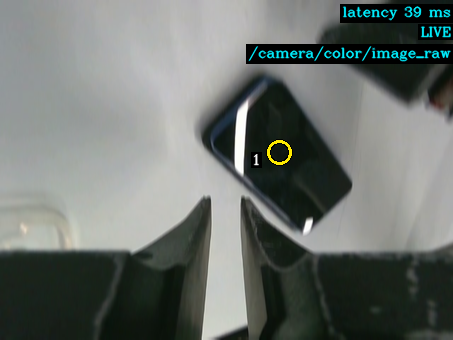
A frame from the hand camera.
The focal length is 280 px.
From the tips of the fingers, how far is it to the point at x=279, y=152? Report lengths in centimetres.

approximately 9.5 cm

